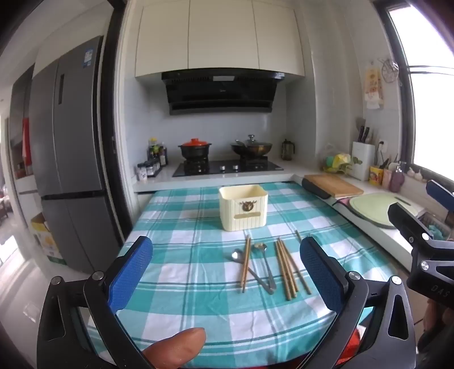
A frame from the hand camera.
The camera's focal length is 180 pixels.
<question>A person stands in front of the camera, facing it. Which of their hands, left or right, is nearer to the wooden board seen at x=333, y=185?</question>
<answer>Left.</answer>
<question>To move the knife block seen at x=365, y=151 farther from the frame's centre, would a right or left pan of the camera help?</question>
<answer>Left.</answer>
